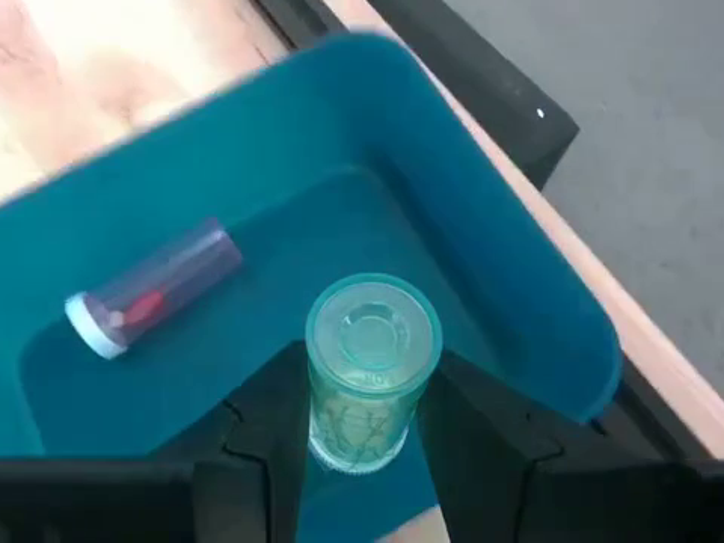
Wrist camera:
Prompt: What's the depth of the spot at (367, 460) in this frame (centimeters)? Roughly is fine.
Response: Around 11 cm.

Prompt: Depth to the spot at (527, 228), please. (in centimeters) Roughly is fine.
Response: Roughly 13 cm.

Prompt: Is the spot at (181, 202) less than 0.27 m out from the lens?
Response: Yes

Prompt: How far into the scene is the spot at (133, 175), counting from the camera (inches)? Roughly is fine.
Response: It's roughly 6 in from the lens.

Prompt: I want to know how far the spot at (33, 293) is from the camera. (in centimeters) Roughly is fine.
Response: Roughly 17 cm from the viewpoint.

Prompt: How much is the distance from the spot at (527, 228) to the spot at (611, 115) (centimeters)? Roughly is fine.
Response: About 122 cm apart.

